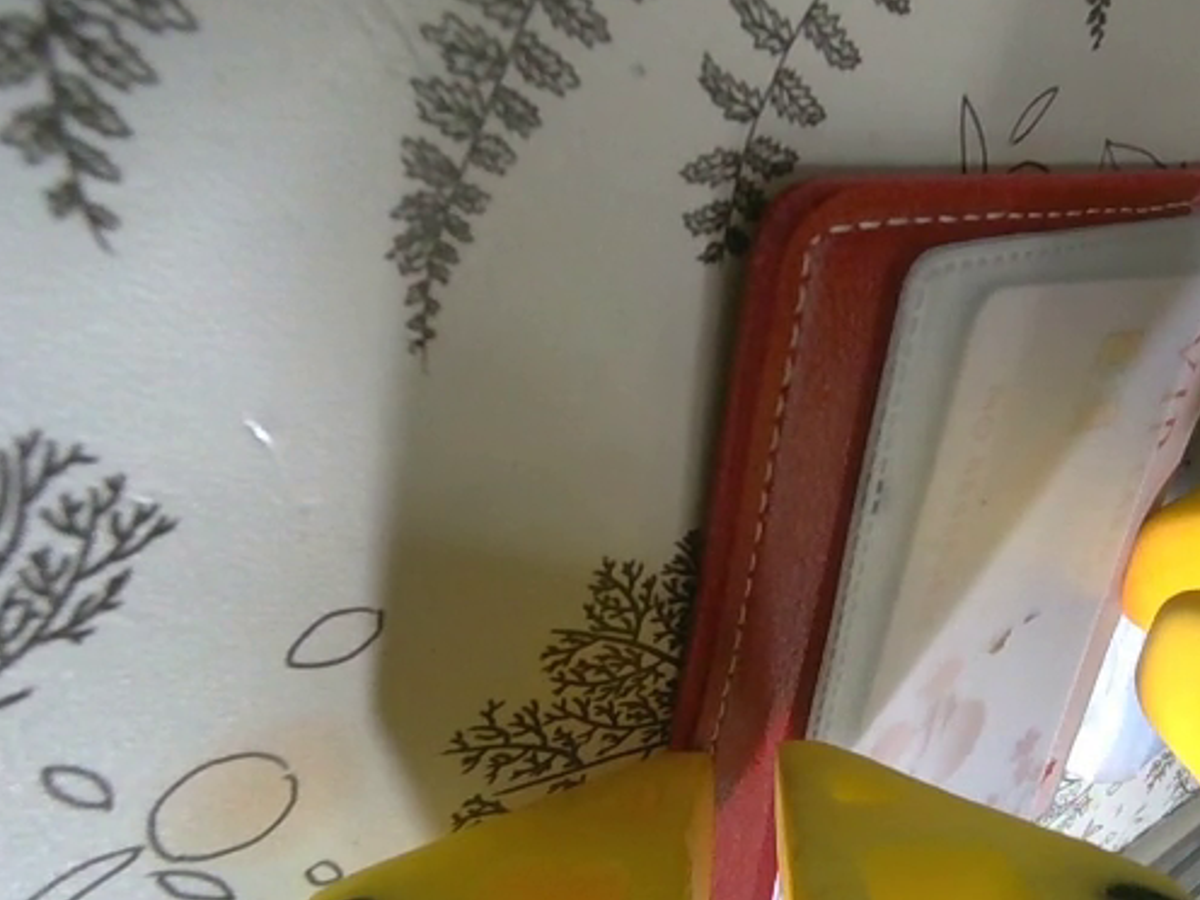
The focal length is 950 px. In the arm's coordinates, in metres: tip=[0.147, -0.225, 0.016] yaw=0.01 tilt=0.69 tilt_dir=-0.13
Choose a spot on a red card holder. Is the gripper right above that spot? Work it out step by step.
Red card holder: pixel (838, 250)
Spot straight below the gripper: (736, 785)
Error right in the picture ≈ 0.009 m
Error up in the picture ≈ 0.054 m
Picture right, in the arm's axes = (cos(yaw), sin(yaw)) = (cos(0.01), sin(0.01)) = (1.000, 0.010)
Picture up, in the arm's axes = (-sin(yaw), cos(yaw)) = (-0.010, 1.000)
Move = error right * picture right + error up * picture up = 0.009 * (1.000, 0.010) + 0.054 * (-0.010, 1.000) = (0.008, 0.054) m
Goal = tip + move = (0.147, -0.225) + (0.008, 0.054) = (0.155, -0.171) m
Distance to move = sqrt(0.008^2 + 0.054^2) = 0.055 m
Lined up (within 0.02 m)? 0.055 >= 0.02, so no
